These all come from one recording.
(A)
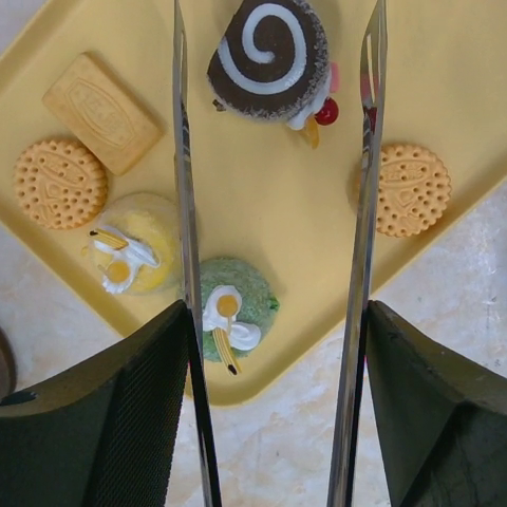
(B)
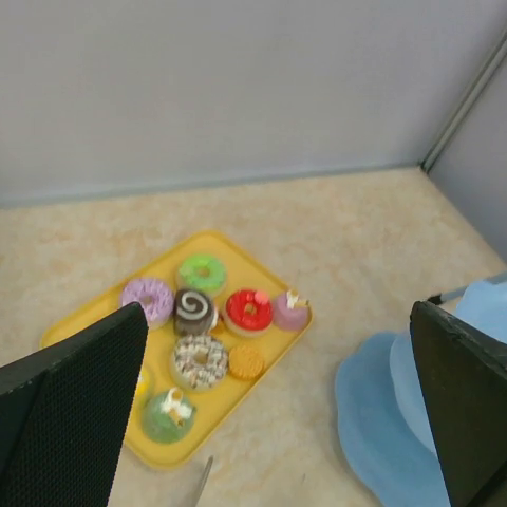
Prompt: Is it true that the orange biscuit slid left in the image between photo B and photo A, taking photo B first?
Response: yes

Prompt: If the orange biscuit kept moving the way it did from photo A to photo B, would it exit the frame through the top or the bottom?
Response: the bottom

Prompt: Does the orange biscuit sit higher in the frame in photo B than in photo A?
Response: no

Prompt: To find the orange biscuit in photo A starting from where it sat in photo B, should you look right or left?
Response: left

